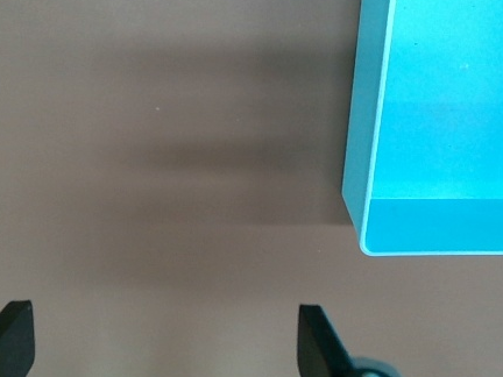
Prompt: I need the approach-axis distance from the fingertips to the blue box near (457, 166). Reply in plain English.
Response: The gripper's remaining advance to be level with the blue box near (457, 166) is 0.335 meters.

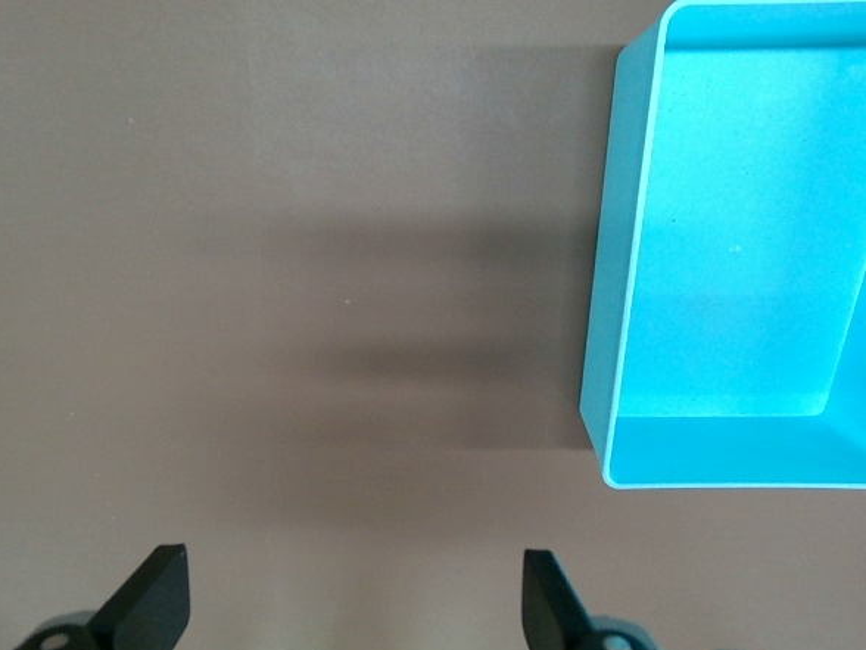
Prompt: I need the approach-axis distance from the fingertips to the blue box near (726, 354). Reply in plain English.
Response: The gripper's remaining advance to be level with the blue box near (726, 354) is 0.331 meters.

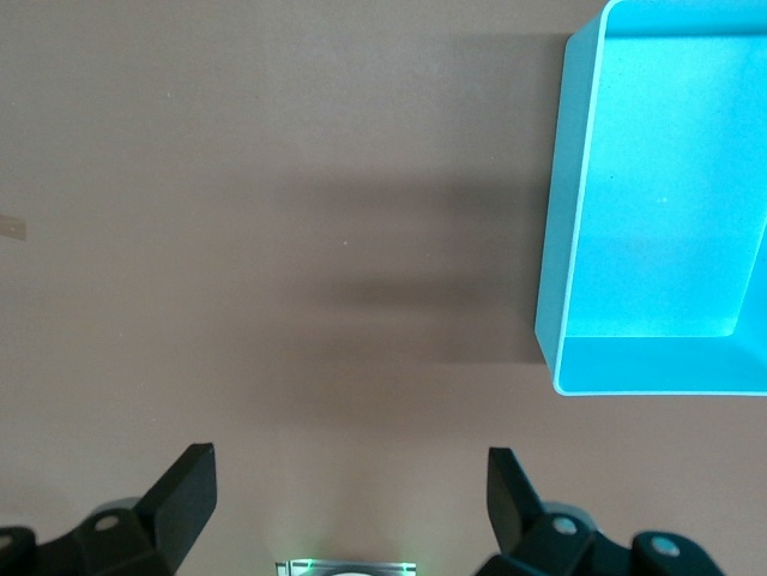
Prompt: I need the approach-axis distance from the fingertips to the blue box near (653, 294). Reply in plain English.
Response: The gripper's remaining advance to be level with the blue box near (653, 294) is 0.332 meters.

